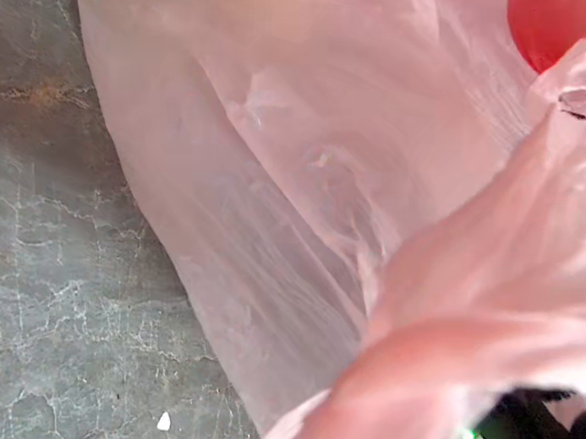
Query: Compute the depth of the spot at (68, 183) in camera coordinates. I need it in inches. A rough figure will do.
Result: 10 in
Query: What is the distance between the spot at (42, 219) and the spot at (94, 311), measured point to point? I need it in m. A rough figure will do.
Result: 0.05 m
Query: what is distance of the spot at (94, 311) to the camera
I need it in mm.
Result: 265 mm
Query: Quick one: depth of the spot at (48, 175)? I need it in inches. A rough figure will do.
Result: 10 in
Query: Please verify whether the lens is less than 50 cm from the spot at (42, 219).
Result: yes
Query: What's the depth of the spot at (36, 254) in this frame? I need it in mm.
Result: 239 mm
